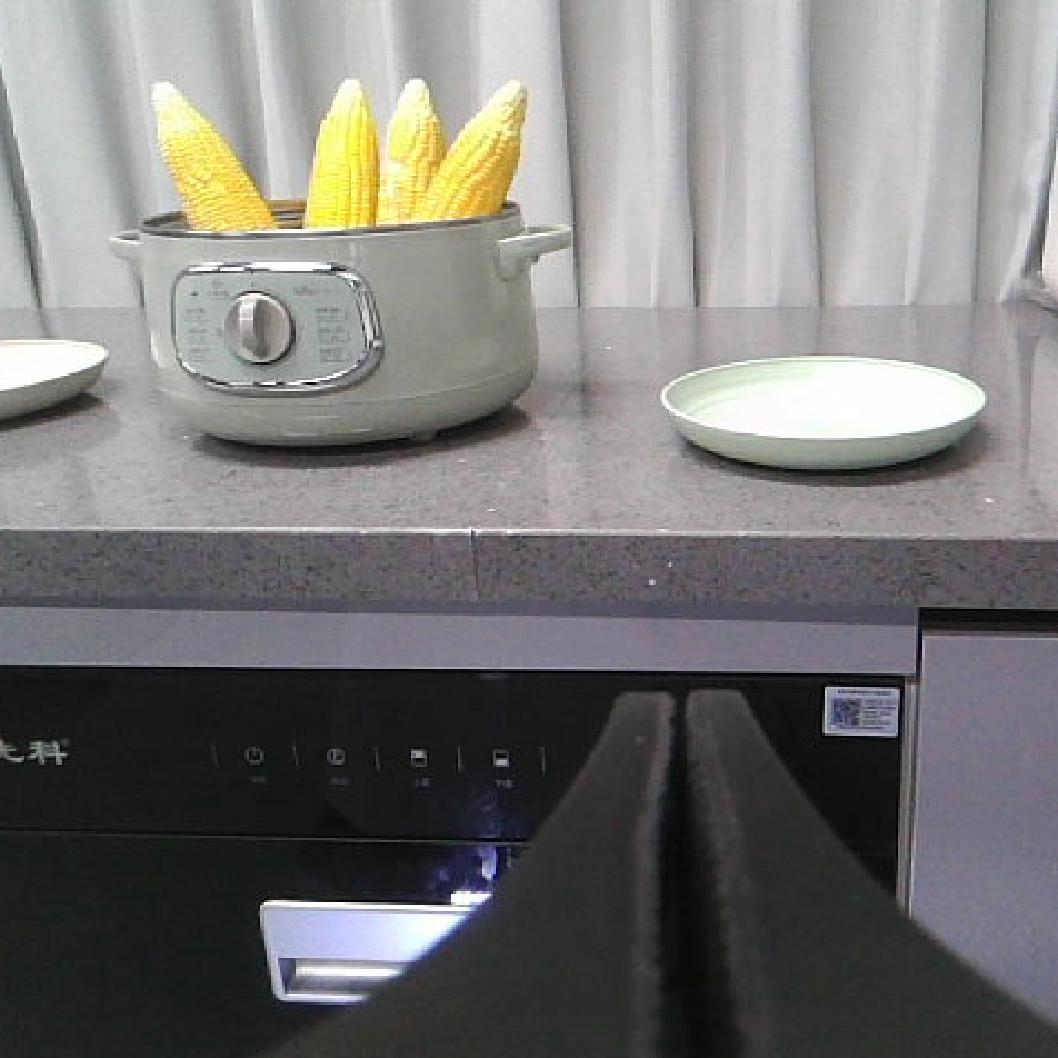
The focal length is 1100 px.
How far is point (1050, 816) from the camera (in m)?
0.60
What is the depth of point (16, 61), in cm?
111.4
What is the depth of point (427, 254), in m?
0.64
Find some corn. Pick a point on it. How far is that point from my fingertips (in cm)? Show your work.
Where the fingertips would meet: at (679, 775), depth ≈ 12.0 cm
Corn: at (343, 158), depth ≈ 78.1 cm
Ahead = object depth − fingertip depth = 78.1 − 12.0 = 66.1 cm
Right of the fingertips ≈ -23.6 cm
Down from the fingertips ≈ -27.0 cm
Total distance = √(ahead² + right² + down²) = √(66.1² + (-23.6)² + (-27.0)²) = 75.2 cm
